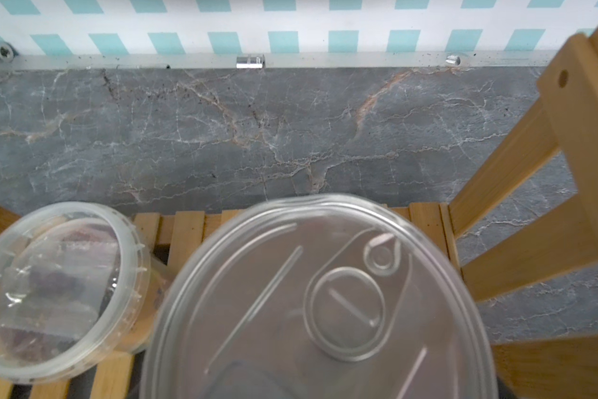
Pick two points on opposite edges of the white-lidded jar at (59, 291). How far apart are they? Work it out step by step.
True size ~ 7.1 cm
Edges: (28, 213), (90, 366)
Size in pixels = sqrt((90 - 28)**2 + (366 - 213)**2) = 165 px
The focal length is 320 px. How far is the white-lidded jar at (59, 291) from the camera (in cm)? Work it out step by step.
Depth = focal length * true size / size in pixels = 320 * 7.1 / 165 = 13.8 cm
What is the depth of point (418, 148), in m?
0.262
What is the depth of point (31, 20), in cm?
31.1
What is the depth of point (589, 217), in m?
0.095
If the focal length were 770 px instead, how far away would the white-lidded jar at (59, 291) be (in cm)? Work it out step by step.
Depth = focal length * true size / size in pixels = 770 * 7.1 / 165 = 33.1 cm
